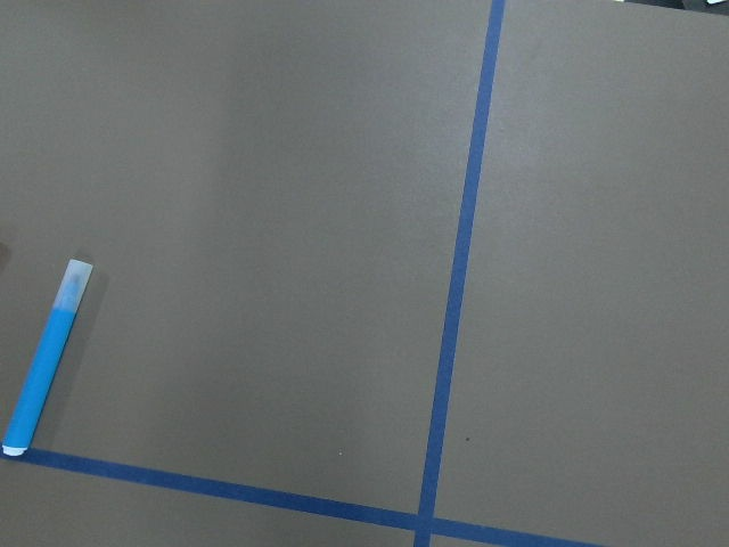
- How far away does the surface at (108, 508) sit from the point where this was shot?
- I'd say 34.4 centimetres.
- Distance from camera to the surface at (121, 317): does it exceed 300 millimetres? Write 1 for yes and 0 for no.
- 1
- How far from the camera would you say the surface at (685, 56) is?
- 40.3 centimetres from the camera.
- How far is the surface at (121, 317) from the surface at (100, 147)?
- About 13.0 centimetres.
